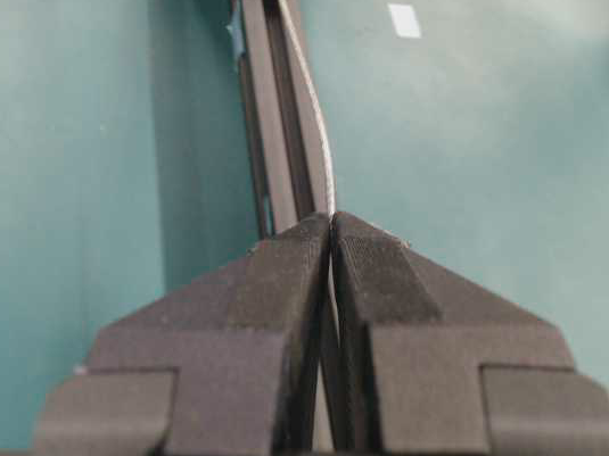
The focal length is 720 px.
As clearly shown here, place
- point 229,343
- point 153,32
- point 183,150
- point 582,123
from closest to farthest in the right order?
1. point 229,343
2. point 183,150
3. point 153,32
4. point 582,123

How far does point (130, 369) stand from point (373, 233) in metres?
0.058

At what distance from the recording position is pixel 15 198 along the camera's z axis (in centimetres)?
22.5

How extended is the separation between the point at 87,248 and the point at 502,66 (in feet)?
0.610

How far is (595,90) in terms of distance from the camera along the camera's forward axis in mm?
309

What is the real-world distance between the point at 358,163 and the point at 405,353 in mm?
202

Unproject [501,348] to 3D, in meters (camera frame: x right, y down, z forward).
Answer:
(0.017, 0.010, 0.062)

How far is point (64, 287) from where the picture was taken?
12.0 centimetres

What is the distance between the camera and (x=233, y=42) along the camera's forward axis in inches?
9.76

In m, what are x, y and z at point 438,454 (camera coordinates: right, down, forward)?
(0.010, 0.017, 0.055)

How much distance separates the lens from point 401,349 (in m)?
0.063

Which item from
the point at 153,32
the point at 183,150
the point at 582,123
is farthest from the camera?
the point at 582,123

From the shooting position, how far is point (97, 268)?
0.425 feet

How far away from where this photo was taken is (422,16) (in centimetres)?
30.7

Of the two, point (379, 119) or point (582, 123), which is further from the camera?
point (582, 123)

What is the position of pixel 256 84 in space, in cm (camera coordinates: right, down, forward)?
(-1.5, -4.4, 22.2)

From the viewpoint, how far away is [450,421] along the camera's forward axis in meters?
0.057

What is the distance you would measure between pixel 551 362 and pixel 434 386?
0.010 m

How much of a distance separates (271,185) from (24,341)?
0.358 feet

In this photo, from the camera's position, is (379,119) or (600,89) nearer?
(379,119)

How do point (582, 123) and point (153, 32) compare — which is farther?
point (582, 123)

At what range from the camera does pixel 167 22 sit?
0.272m

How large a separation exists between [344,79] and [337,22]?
3.0cm
